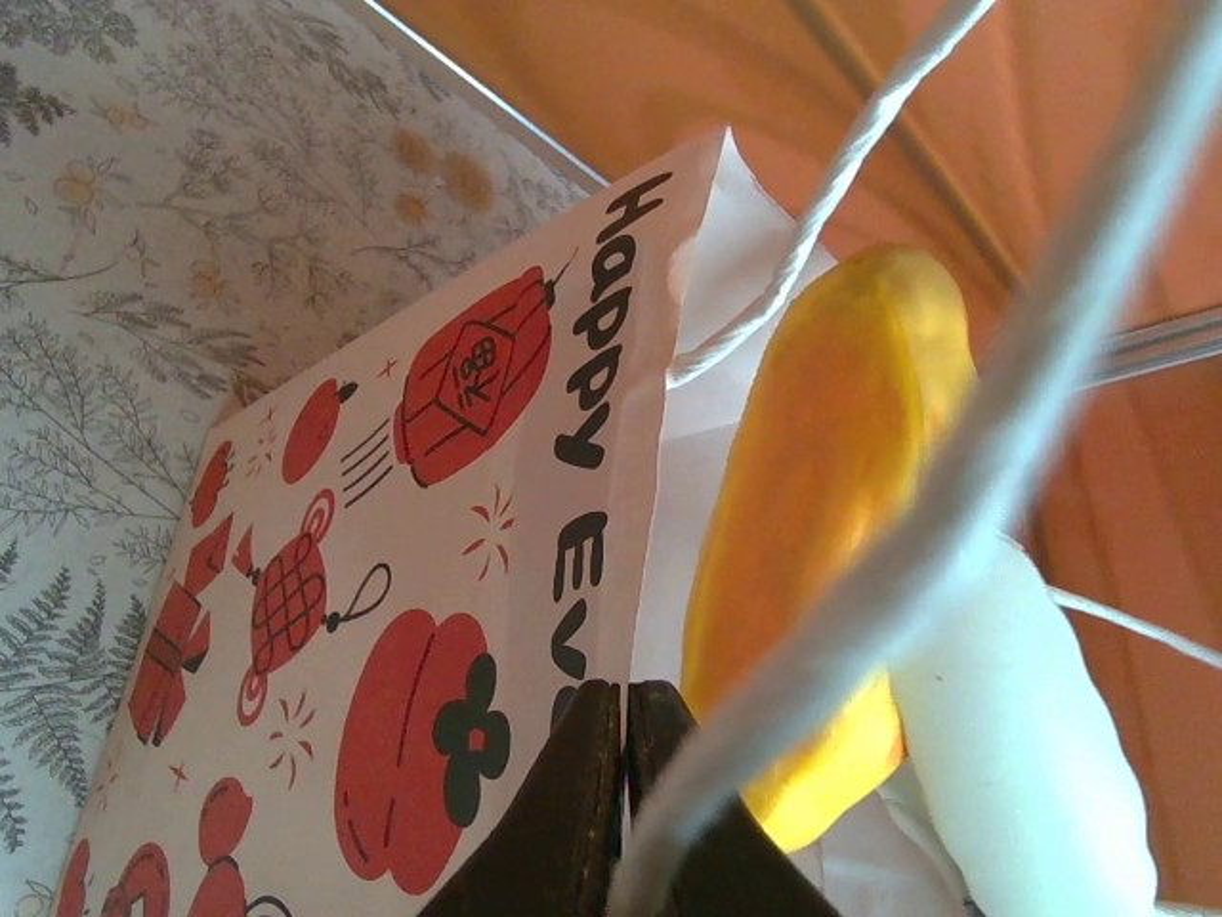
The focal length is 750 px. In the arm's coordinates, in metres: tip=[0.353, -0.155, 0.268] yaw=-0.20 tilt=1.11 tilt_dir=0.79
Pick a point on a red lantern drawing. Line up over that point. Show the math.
Red lantern drawing: pixel (426, 736)
Going straight down, the gripper lands at: (74, 740)
Gap right in the image ≈ 0.012 m
Gap up in the image ≈ -0.002 m
Image right, in the arm's axes = (cos(yaw), sin(yaw)) = (cos(-0.20), sin(-0.20)) = (0.980, -0.199)
Image up, in the arm's axes = (-sin(yaw), cos(yaw)) = (0.199, 0.980)
Move = gap right × image right + gap up × image up = 0.012 × (0.980, -0.199) + (-0.002) × (0.199, 0.980) = (0.011, -0.004) m
Target = tip + move = (0.353, -0.155) + (0.011, -0.004) = (0.364, -0.159) m
Length of the move = √(0.011² + (-0.004)²) = 0.012 m
Lined up before the move (within 0.02 m)? 0.012 < 0.02, so yes
